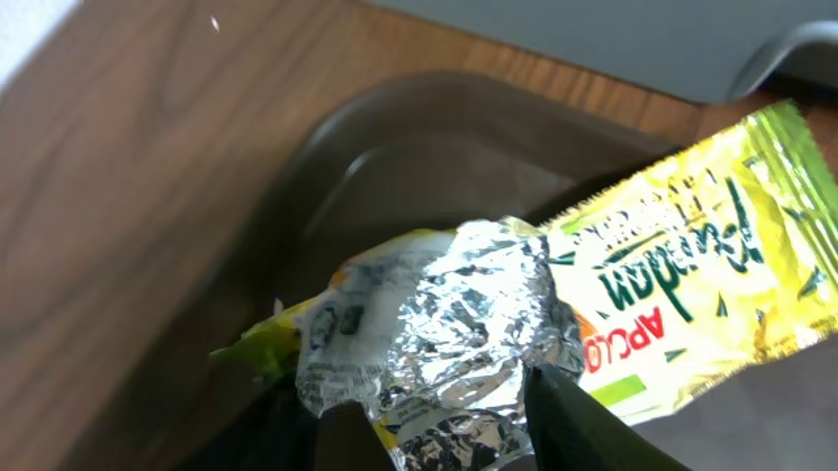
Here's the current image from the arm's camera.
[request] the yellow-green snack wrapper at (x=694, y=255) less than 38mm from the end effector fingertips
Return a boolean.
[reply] false
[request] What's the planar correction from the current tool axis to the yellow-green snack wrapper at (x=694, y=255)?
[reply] right 68mm; up 22mm
